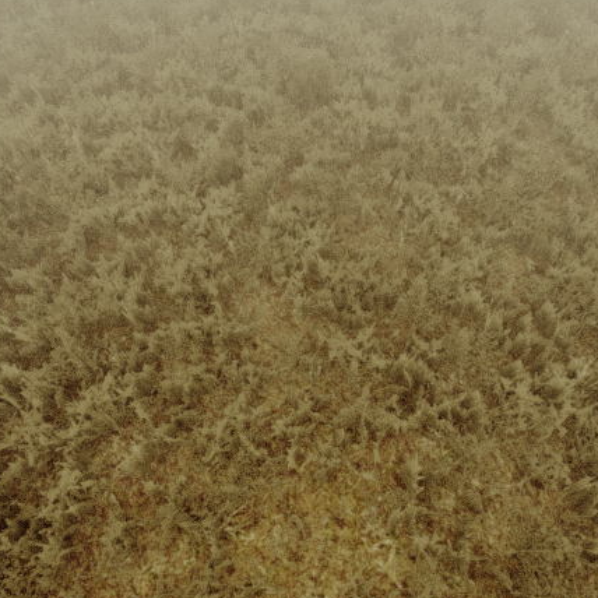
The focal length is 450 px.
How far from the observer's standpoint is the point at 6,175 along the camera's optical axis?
5642mm

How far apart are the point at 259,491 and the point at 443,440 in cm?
161

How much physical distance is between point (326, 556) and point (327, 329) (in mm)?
1957

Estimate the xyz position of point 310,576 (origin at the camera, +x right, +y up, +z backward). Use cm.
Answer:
(10, -205, -340)

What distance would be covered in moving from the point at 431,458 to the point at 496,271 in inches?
86.1

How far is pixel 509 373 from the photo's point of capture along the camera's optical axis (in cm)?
403

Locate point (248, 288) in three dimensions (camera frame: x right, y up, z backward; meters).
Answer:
(-0.53, 0.12, -4.74)

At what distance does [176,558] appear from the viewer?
3515 mm

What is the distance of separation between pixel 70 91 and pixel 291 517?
6.28 meters

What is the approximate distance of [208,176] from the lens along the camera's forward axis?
541 cm

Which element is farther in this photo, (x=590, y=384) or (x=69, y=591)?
(x=590, y=384)

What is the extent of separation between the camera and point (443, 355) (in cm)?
411

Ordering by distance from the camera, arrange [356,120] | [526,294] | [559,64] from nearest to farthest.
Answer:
[526,294] → [356,120] → [559,64]

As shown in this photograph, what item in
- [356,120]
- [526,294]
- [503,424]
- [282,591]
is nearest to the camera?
[282,591]

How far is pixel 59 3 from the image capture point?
797 centimetres

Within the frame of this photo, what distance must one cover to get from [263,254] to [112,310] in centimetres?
160

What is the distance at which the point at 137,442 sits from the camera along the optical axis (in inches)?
158

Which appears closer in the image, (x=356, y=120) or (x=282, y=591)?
(x=282, y=591)

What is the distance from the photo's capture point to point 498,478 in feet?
12.0

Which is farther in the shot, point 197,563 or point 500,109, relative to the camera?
point 500,109

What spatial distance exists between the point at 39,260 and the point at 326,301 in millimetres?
3302

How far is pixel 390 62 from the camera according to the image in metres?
6.79

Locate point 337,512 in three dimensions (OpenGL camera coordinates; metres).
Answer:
(0.31, -1.68, -3.61)
